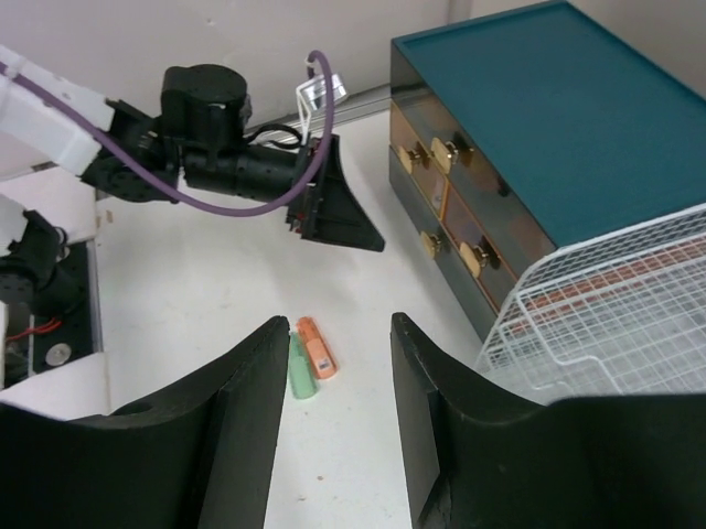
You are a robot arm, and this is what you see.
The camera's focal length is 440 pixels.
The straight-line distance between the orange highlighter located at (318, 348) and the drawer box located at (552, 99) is 36.8 cm.
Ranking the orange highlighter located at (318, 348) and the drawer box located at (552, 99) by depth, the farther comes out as the orange highlighter.
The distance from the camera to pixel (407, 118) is 53.3 cm.
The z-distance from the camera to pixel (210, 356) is 53.9 cm.
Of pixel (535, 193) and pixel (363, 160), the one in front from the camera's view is pixel (535, 193).
